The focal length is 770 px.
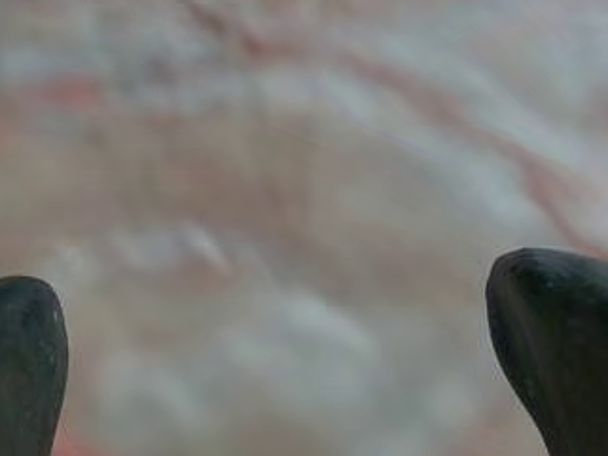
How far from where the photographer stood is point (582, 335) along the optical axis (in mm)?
84

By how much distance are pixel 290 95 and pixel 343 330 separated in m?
0.191

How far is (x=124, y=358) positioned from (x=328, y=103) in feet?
0.636

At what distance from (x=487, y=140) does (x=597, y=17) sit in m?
0.170

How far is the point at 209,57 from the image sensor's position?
459 mm

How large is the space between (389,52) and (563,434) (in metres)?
0.363

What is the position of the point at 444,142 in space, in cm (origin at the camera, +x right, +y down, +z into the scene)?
(5.7, -3.6, 32.8)

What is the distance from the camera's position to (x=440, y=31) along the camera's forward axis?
1.489 ft

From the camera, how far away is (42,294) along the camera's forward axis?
9.4cm

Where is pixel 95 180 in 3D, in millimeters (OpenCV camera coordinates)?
(-90, -21, 325)

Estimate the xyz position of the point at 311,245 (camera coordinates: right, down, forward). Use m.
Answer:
(0.002, 0.006, 0.269)

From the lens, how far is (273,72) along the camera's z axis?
0.423 metres

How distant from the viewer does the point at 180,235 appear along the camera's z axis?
0.918ft

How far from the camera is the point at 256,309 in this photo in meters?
0.239

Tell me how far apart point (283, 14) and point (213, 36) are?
57mm

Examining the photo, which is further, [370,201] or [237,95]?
[237,95]

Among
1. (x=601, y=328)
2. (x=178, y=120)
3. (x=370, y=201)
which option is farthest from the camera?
(x=178, y=120)

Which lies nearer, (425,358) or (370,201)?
(425,358)

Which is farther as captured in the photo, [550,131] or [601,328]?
[550,131]

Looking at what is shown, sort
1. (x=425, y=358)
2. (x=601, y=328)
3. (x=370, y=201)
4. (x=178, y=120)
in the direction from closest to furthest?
(x=601, y=328) < (x=425, y=358) < (x=370, y=201) < (x=178, y=120)

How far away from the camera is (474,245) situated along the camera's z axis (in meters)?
0.262

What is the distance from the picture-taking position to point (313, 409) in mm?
202
